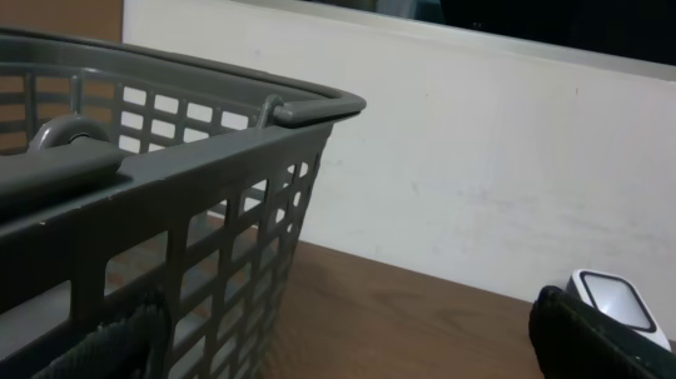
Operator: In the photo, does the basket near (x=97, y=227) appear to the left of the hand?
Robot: Yes.
